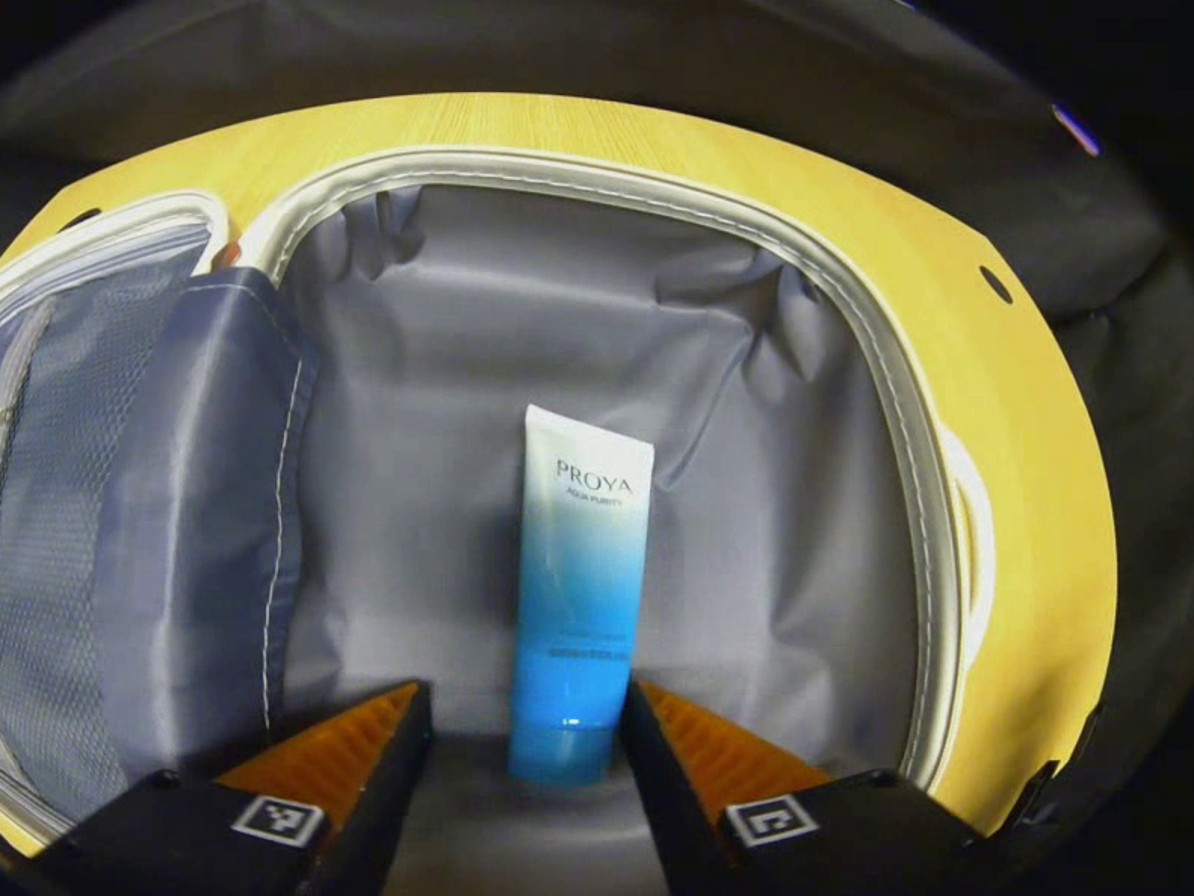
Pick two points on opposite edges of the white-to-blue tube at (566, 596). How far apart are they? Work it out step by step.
Physical span ≈ 3.6 cm
Opposite edges: (519, 595), (640, 600)
Span in pixels = √((640 - 519)² + (600 - 595)²) = 121 px
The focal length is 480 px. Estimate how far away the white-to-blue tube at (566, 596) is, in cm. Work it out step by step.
Distance = focal length × physical span / span in pixels = 480 × 3.6 / 121 = 14.3 cm
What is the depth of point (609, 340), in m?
0.186
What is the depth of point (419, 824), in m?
0.120
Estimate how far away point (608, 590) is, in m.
0.135
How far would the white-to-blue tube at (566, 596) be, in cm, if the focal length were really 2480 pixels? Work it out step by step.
Distance = focal length × physical span / span in pixels = 2480 × 3.6 / 121 = 73.8 cm
